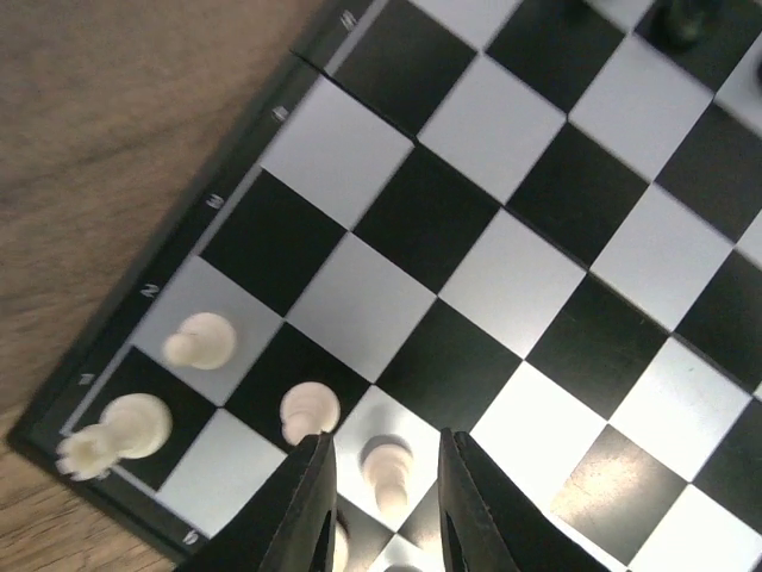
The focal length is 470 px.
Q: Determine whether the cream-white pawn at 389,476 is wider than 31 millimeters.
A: No
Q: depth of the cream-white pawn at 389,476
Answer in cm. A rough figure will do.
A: Roughly 13 centimeters
